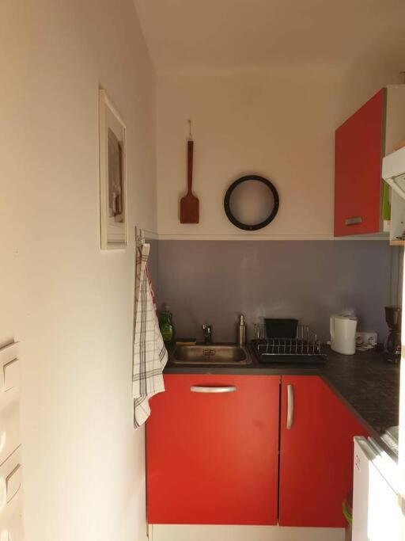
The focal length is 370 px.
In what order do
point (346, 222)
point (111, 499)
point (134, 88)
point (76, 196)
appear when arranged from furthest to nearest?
point (346, 222)
point (134, 88)
point (111, 499)
point (76, 196)

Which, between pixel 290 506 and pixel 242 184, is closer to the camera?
pixel 290 506

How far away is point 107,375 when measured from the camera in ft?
3.84

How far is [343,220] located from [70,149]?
1699 mm

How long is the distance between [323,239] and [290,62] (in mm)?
1063

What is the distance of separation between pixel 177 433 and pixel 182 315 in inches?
28.6

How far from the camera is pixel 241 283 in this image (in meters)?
2.36

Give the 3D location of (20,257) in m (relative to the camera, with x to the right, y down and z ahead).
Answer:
(-0.30, -0.02, 0.62)

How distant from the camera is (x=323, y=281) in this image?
2332mm

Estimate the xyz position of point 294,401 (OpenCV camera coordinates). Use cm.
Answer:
(46, 65, 183)

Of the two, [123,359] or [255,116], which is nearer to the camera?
[123,359]

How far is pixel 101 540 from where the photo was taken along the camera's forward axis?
1.10 meters

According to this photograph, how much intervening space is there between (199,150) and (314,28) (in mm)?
872

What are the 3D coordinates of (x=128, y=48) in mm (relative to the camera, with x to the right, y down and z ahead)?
(-298, -893, 1488)

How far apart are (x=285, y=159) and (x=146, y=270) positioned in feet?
3.98

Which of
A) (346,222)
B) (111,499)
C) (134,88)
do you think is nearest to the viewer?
(111,499)

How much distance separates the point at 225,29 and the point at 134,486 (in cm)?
217

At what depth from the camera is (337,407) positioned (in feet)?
5.98

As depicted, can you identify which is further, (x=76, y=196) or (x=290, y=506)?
(x=290, y=506)

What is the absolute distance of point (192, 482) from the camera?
6.22 ft

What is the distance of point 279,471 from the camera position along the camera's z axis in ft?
6.13

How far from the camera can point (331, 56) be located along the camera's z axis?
6.88 ft

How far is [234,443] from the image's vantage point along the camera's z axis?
1.88 m
